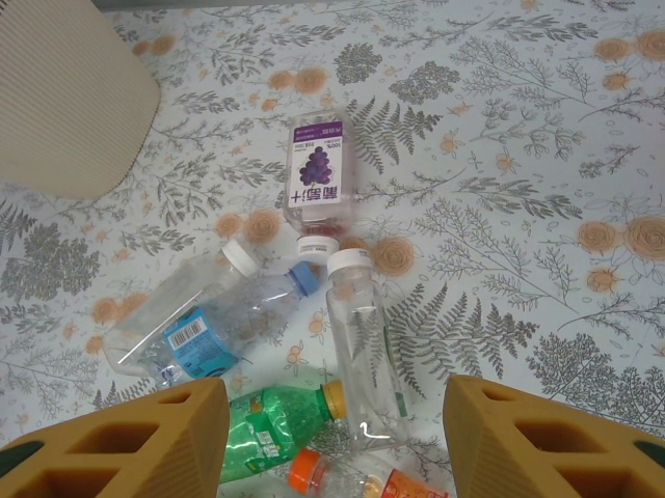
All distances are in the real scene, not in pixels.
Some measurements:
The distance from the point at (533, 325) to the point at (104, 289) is 45.3 centimetres.
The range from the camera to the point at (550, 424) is 7.1 centimetres.
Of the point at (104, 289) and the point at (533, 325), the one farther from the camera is the point at (104, 289).
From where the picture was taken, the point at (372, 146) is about 44.0 centimetres away.
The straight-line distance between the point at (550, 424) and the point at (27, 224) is 66.0 centimetres.
